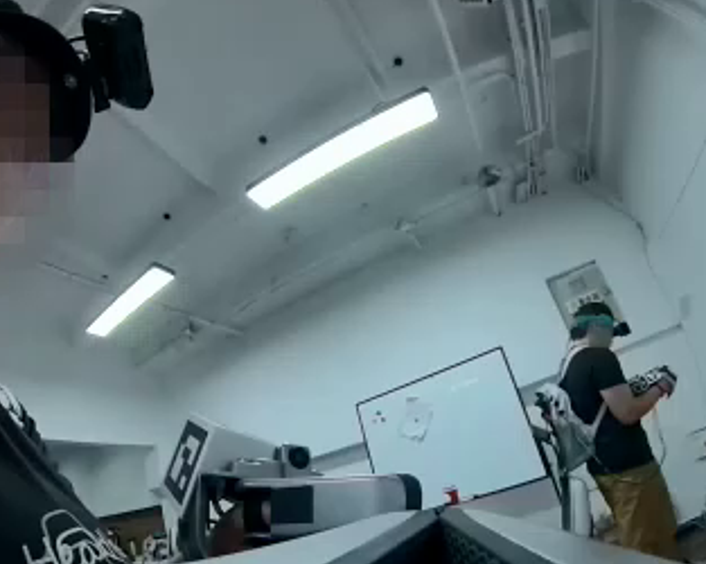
**Question:** How far would I have to move to get from the spot at pixel <310, 380> to the spot at pixel <607, 269> in a straight line in m? Answer in a sentence.
**Answer:** They're about 2.86 m apart.

**Question:** which is deeper the spot at pixel <607, 228> or the spot at pixel <163, 235>
Answer in a sentence.
**Answer:** The more distant is the spot at pixel <163, 235>.

**Question:** How far back from the lens is the spot at pixel <535, 483> in m? Answer in a sentence.
**Answer:** The depth is 1.66 m.

**Question:** Which is farther away in this picture, the spot at pixel <224, 314> or the spot at pixel <310, 380>? Tell me briefly.
**Answer:** Looks like the spot at pixel <224, 314>.

**Question:** distance from camera to the spot at pixel <607, 269> in m? Tell me briefly.
**Answer:** 2.28 m.

**Question:** Could you estimate how far the spot at pixel <616, 125> is from the camera in m? Tell me briefly.
**Answer:** Depth: 2.01 m.

